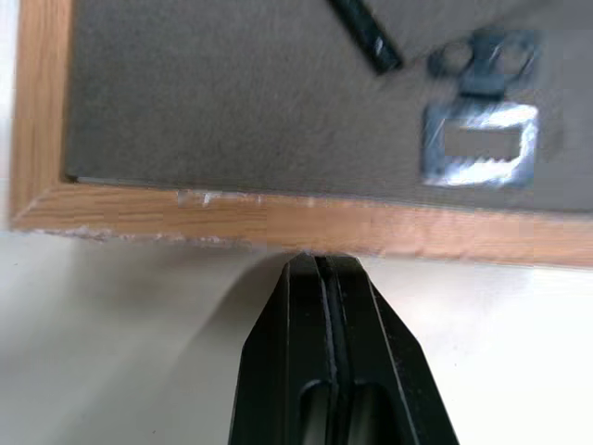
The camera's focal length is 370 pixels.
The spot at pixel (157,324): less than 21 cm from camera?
Yes
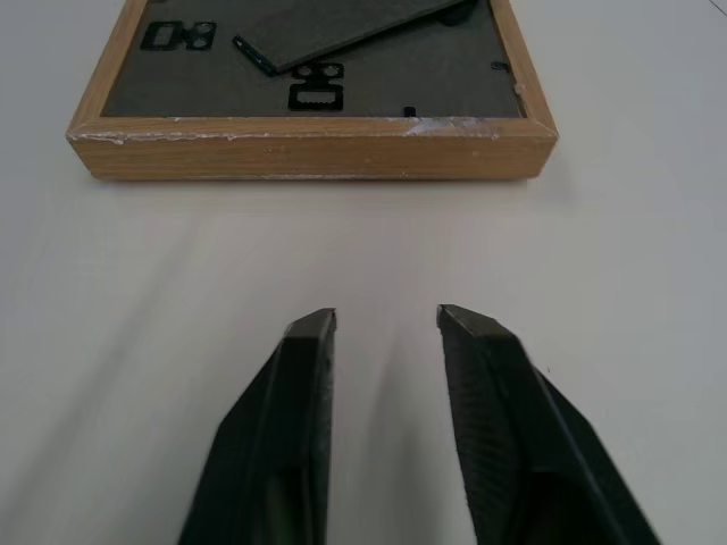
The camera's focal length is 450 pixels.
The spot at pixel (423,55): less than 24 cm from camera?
Yes
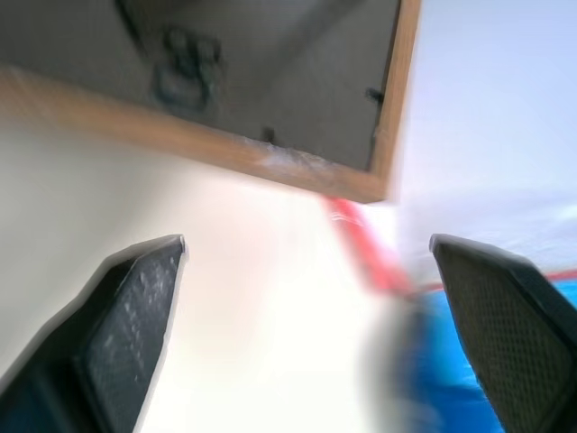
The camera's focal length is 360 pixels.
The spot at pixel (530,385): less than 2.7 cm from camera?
No
